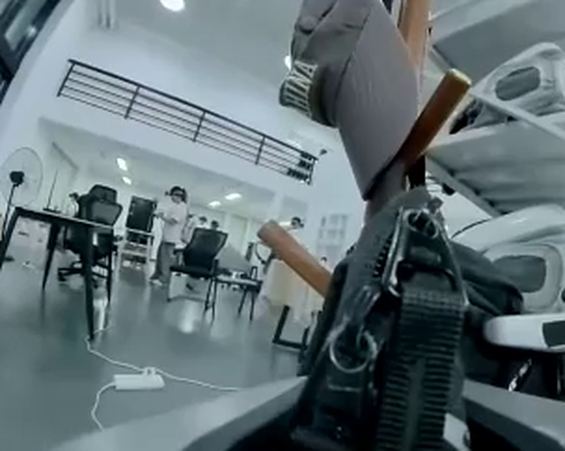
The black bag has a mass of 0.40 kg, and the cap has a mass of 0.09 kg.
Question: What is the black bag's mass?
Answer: The black bag has a mass of 0.40 kg.

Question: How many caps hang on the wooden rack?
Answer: Just one.

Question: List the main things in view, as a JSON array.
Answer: ["cap", "wooden coat rack", "black bag", "power strip", "office chairs", "desk", "fan", "railing", "shelves", "people"]

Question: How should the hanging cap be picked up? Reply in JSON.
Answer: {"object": "cap", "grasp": "pinch the brim gently", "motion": "lift it up and off the wooden peg", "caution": "avoid crushing the fabric or tipping the rack"}

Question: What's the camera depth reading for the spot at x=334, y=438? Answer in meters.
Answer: I'd say 0.07 m.

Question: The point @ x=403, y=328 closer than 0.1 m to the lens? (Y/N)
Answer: Y.

